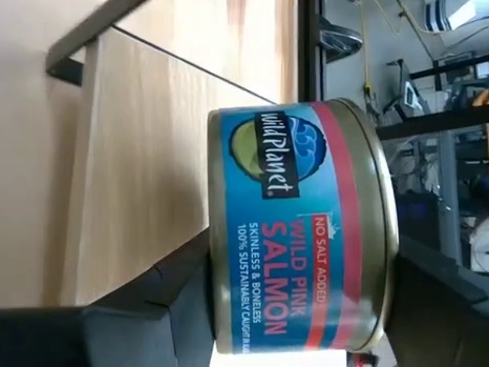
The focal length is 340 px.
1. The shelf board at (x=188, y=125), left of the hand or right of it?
Easy: left.
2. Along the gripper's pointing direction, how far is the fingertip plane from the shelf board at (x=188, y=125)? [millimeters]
59mm from the fingertips.
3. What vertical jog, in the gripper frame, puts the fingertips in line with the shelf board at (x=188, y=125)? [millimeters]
The gripper should go 24mm up.
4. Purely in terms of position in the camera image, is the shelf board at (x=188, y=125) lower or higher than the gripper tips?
The shelf board at (x=188, y=125) is higher in the camera image.
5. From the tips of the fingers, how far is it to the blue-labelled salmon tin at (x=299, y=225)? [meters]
Distance is 0.031m.
